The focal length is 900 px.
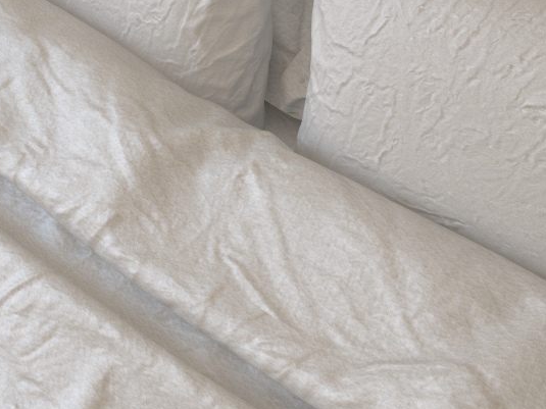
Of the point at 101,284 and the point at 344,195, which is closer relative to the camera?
the point at 344,195

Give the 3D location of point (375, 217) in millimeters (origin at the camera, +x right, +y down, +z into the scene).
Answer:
(91, 12, 805)

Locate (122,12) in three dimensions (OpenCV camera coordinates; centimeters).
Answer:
(-17, -22, 103)

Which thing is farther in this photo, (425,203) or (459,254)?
(425,203)

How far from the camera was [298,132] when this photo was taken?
0.97 meters

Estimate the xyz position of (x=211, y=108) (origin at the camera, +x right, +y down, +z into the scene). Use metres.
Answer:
(-0.07, -0.10, 0.97)

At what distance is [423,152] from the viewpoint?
0.81 meters

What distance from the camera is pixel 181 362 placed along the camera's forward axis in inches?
31.3

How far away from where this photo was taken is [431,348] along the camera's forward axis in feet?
2.39

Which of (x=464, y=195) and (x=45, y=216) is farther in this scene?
(x=45, y=216)

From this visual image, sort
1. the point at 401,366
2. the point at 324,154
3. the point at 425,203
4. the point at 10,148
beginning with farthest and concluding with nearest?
the point at 10,148, the point at 324,154, the point at 425,203, the point at 401,366

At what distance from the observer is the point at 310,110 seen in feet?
2.98

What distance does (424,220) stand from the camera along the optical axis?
2.65 ft

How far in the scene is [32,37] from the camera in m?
1.02

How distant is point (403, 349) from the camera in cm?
74

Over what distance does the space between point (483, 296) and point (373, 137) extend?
19 centimetres

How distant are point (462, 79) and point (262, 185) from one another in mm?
220

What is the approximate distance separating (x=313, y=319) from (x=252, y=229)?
0.38 feet

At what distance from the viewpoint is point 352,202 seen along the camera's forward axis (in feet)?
2.69

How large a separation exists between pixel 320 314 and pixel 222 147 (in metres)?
0.21

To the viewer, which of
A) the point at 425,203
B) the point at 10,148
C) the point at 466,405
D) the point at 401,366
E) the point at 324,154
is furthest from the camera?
the point at 10,148

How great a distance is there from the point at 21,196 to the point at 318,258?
394 millimetres

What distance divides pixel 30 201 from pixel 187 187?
222 millimetres
